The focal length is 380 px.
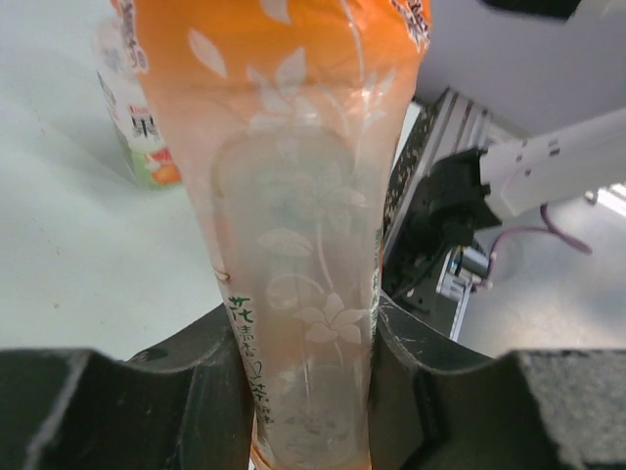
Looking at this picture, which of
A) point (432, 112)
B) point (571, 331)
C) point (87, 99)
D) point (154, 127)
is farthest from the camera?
point (432, 112)

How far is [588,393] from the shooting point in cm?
3.2

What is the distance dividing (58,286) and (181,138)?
39.7 cm

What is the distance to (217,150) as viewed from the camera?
0.071m

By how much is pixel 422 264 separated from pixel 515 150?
17.9 centimetres

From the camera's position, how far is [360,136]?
0.233 ft

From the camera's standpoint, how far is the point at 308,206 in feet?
0.252

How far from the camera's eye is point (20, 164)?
423 millimetres

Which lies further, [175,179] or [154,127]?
[175,179]

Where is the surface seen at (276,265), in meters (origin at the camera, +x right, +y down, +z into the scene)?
(-0.009, 0.006, 0.083)

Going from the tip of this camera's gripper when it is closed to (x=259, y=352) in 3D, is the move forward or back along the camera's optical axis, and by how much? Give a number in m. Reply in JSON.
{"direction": "back", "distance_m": 0.056}

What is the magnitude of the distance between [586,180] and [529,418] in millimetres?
371

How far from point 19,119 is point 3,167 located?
67mm

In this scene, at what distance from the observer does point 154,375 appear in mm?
46

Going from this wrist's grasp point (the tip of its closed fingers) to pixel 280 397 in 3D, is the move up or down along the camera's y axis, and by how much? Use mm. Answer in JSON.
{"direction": "down", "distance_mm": 24}

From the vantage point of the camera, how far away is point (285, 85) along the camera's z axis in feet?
0.211

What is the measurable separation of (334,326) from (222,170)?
1.76 inches

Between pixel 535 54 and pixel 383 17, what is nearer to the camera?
pixel 383 17

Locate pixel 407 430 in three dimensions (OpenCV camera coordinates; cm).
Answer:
(1.6, 3.4, 6.7)

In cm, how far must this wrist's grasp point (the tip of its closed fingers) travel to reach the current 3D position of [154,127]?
27.5

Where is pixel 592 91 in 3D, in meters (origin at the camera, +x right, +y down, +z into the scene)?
(0.423, -0.225, 0.581)

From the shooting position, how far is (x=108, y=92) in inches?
12.97

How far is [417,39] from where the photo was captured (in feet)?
0.227

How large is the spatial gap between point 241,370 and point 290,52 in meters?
0.072

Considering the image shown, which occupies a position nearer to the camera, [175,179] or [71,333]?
[71,333]

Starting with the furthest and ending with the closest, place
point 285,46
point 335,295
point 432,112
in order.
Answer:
point 432,112, point 335,295, point 285,46

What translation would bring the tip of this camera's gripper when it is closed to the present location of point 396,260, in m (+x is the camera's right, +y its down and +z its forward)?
(0.103, 0.011, 0.332)
